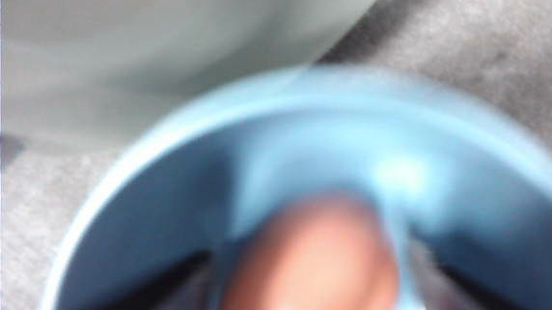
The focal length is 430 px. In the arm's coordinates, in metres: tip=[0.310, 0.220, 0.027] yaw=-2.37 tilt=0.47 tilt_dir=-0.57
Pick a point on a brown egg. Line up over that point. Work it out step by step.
Brown egg: pixel (310, 297)
Spot straight below the gripper: (316, 259)
Offset right in the picture ≈ 0.002 m
Offset up in the picture ≈ -0.007 m
Picture right, in the arm's axes = (cos(yaw), sin(yaw)) = (cos(-2.37), sin(-2.37)) = (-0.717, -0.697)
Picture up, in the arm's axes = (-sin(yaw), cos(yaw)) = (0.697, -0.717)
Move = offset right * picture right + offset up * picture up = 0.002 * (-0.717, -0.697) + (-0.007) * (0.697, -0.717) = (-0.006, 0.004) m
Goal = tip + move = (0.310, 0.220) + (-0.006, 0.004) = (0.304, 0.224) m
Length of the move = sqrt((-0.006)^2 + 0.004^2) = 0.007 m
Lined up already (within 0.02 m)? 0.007 < 0.02, so yes
